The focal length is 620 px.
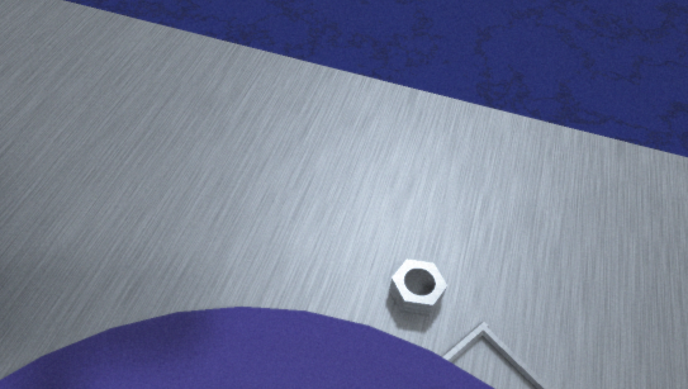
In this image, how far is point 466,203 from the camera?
0.244 meters

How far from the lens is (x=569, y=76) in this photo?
1.288 meters

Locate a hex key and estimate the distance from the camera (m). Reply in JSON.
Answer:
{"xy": [523, 370], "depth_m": 0.200}

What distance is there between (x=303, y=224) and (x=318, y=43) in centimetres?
111.9

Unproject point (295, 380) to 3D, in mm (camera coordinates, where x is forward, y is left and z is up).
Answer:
(180, 14, -53)

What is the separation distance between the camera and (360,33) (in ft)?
4.364

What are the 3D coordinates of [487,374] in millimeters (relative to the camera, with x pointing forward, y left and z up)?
(201, -45, -56)

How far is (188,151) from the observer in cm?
24.9

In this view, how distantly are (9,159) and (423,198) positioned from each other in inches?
6.53

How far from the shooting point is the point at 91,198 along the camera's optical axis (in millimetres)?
231

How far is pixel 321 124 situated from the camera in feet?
0.868

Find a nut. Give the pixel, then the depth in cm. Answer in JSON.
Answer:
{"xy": [423, 276], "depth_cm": 21.7}

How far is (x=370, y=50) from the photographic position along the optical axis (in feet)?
4.255

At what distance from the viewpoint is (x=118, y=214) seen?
227mm
